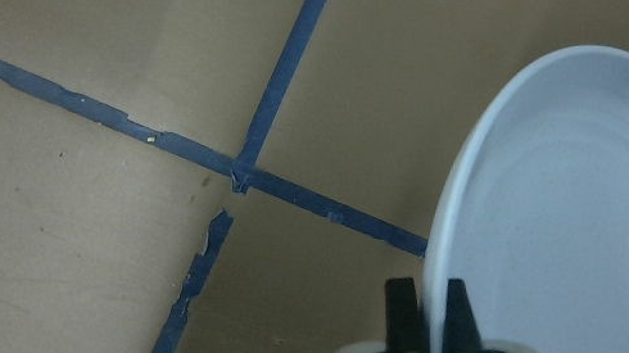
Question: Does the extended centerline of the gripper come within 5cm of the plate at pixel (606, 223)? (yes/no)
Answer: No

